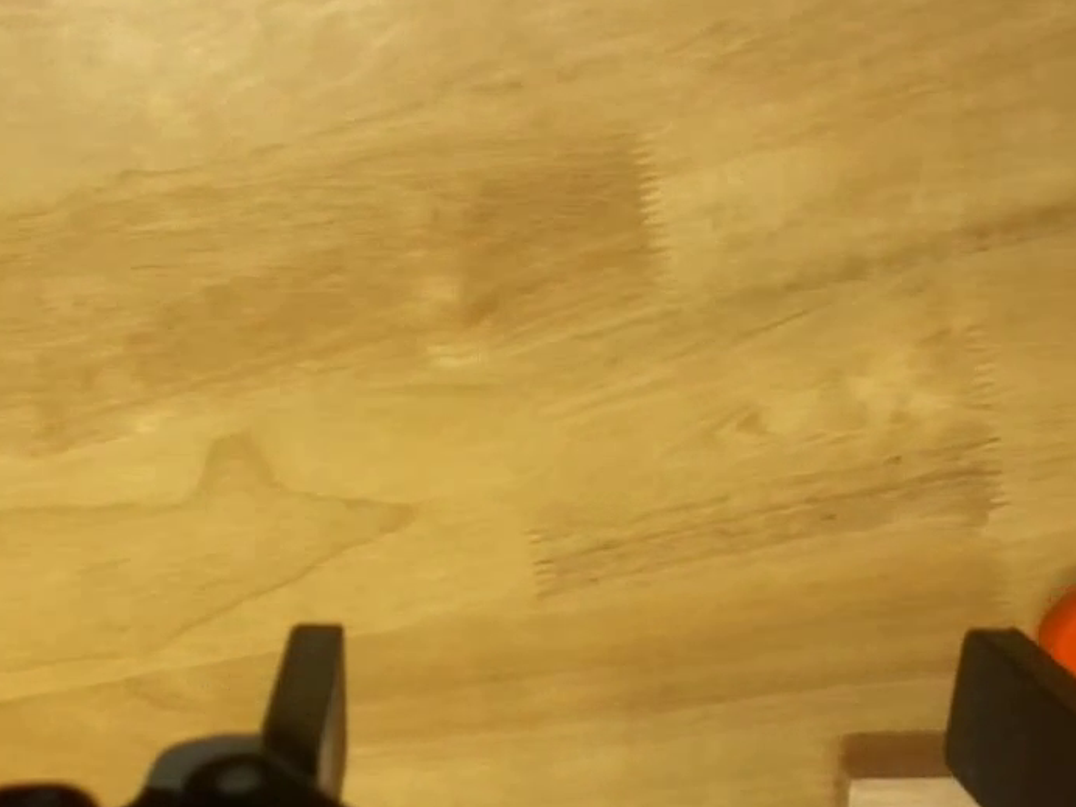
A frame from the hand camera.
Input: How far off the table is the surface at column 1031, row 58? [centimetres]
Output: Its height is 0.0 centimetres.
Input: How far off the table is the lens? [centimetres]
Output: It's 33.8 centimetres up.
